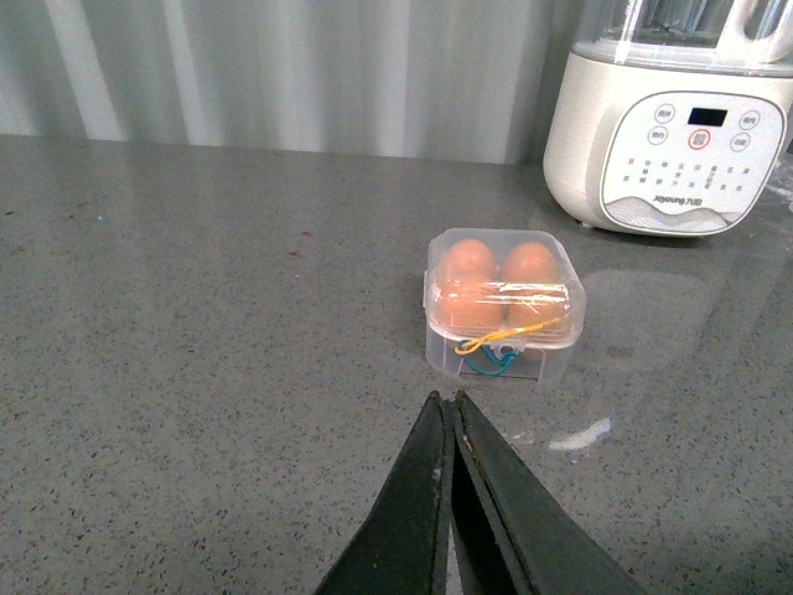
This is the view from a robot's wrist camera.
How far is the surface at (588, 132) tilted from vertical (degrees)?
4°

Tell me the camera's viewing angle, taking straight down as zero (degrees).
58°

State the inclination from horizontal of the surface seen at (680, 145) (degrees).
88°

